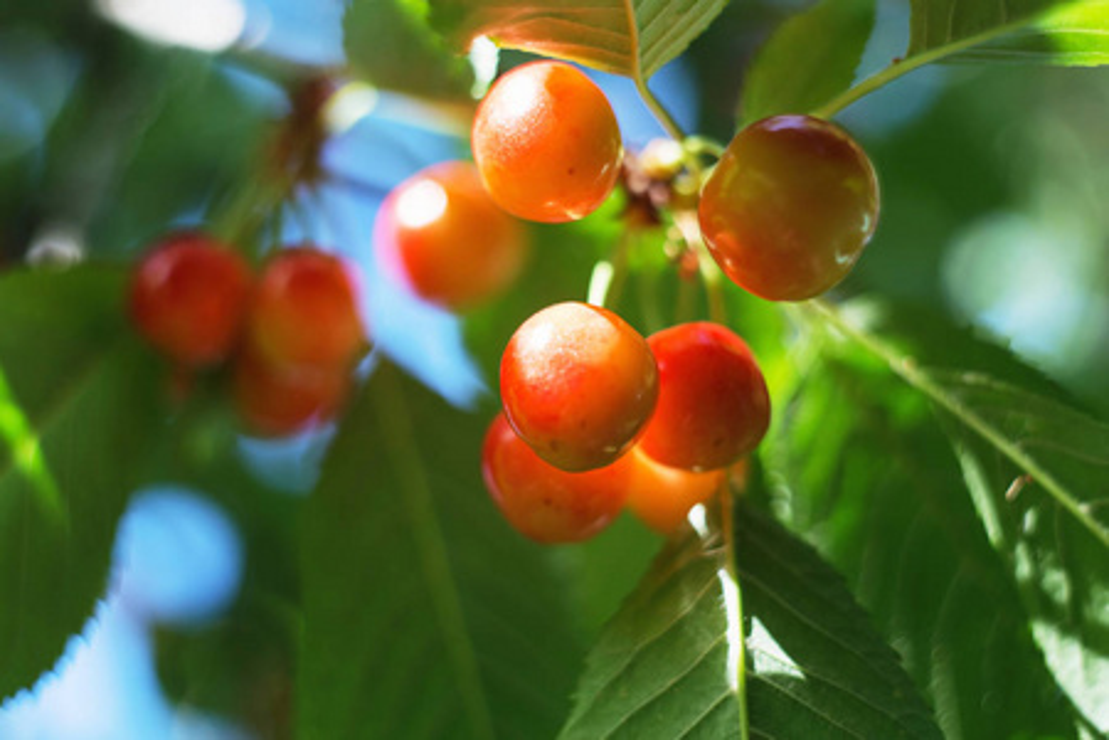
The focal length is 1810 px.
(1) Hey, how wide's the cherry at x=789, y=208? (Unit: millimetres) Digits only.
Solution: 19
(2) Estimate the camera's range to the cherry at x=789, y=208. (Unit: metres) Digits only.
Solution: 0.190
